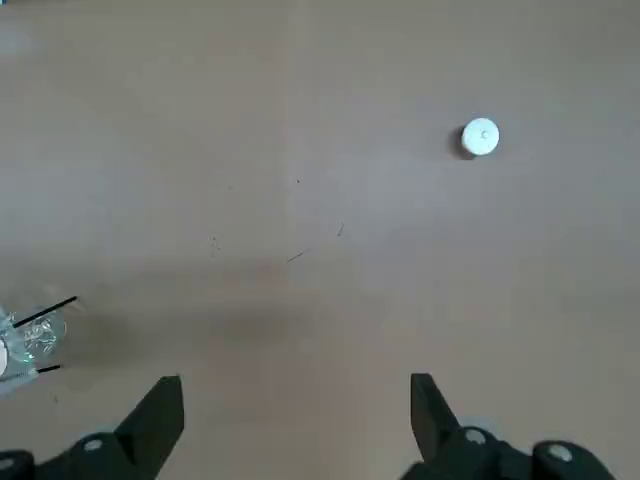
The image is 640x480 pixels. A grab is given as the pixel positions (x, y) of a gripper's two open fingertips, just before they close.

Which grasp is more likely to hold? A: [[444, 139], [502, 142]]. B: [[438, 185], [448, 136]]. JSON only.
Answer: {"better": "A", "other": "slips"}

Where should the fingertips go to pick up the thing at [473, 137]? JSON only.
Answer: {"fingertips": [[462, 119], [483, 162]]}

